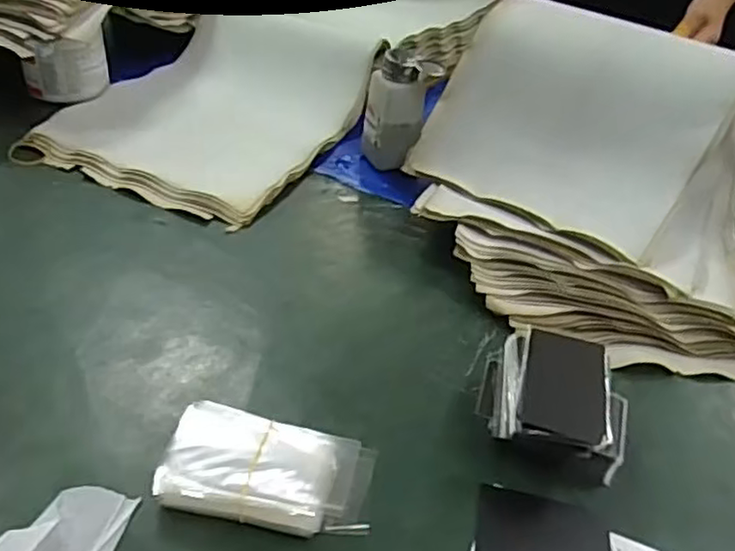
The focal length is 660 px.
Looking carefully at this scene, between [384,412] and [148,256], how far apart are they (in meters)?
0.27

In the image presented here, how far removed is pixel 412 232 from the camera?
67.2 cm

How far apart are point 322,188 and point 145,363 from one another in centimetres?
29.8

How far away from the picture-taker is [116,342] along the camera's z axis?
501 mm

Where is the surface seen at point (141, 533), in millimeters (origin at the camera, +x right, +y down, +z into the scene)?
(-133, 151, 389)

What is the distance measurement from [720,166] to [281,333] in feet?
1.47

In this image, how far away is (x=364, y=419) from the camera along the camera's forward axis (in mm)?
463

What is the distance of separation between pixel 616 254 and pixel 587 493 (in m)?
0.23

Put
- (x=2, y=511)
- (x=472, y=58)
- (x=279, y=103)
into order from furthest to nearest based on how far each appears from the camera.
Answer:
(x=279, y=103) → (x=472, y=58) → (x=2, y=511)

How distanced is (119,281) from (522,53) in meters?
0.43

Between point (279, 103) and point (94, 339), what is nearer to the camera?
point (94, 339)

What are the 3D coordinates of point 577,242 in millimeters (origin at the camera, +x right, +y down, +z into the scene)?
(191, -30, 600)

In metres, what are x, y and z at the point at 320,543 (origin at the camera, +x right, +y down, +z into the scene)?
(-0.028, 0.161, 0.398)

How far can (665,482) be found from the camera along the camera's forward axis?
0.46 meters

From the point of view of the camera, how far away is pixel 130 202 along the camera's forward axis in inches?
25.81

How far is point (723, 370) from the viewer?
1.821 feet

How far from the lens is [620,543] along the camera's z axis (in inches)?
16.59

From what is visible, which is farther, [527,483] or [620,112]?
[620,112]

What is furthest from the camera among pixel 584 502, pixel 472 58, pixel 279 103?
pixel 279 103

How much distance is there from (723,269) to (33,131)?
71.8cm

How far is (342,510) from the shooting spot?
392mm

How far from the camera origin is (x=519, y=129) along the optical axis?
646 millimetres

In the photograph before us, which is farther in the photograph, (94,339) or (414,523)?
(94,339)
